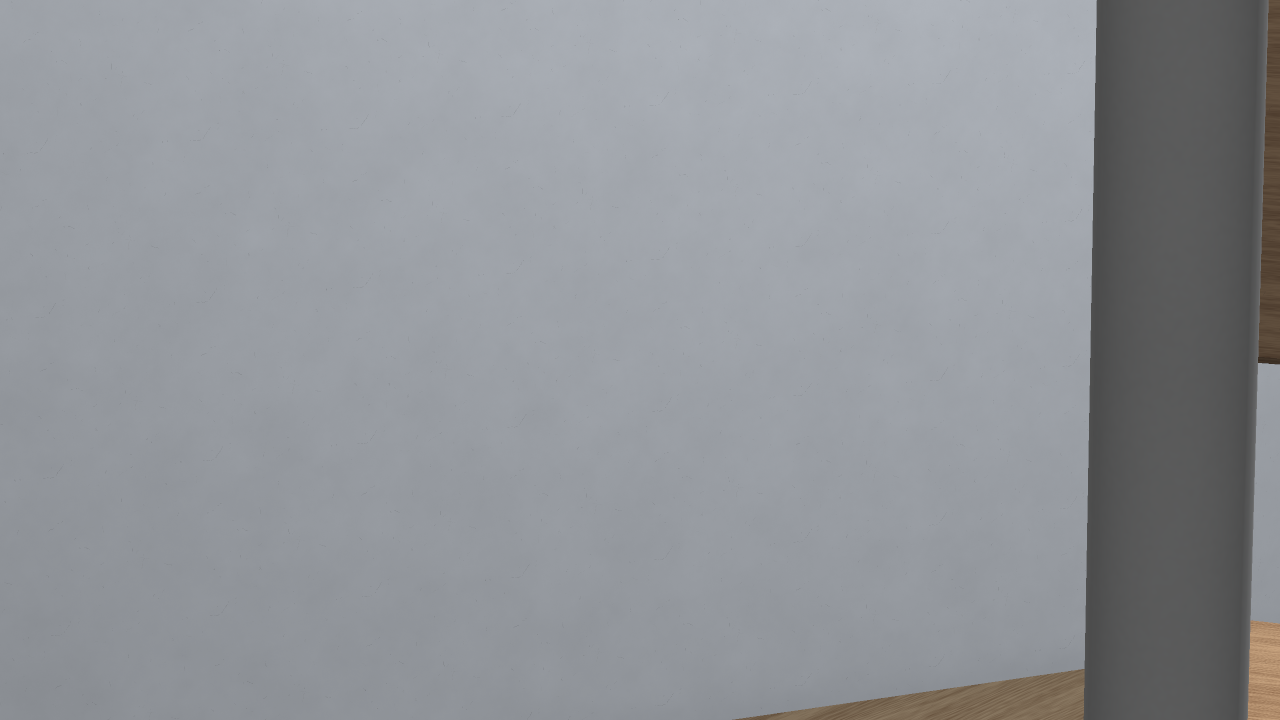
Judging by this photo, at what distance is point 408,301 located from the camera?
325.7 cm

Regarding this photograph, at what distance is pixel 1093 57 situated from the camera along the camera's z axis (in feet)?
11.382

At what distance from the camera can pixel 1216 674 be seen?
0.307m

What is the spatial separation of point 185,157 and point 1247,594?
2.883 metres

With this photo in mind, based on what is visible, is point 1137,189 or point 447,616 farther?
point 447,616

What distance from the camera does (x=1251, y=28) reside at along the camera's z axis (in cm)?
29.6

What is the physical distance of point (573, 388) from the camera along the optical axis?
333.6 cm

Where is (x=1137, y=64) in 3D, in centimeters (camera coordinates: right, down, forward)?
(4.0, -2.4, 29.6)

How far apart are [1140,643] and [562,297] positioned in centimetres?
300.9

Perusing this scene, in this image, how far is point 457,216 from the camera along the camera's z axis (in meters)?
3.257

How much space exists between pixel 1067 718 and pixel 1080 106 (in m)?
0.582

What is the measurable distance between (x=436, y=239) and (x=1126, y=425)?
2.962m

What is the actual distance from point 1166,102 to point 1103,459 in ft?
0.102

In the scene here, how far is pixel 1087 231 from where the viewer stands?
3.507 metres

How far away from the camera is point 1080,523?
357.3cm

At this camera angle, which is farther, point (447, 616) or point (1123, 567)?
point (447, 616)

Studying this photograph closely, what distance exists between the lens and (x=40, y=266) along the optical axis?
10.242ft

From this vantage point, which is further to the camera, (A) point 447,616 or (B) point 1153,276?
(A) point 447,616

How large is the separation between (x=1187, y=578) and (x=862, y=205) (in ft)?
10.213

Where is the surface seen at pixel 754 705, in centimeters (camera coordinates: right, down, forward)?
(10.9, 32.9, 347.7)

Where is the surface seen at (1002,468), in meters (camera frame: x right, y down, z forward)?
(0.350, 0.105, 3.526)
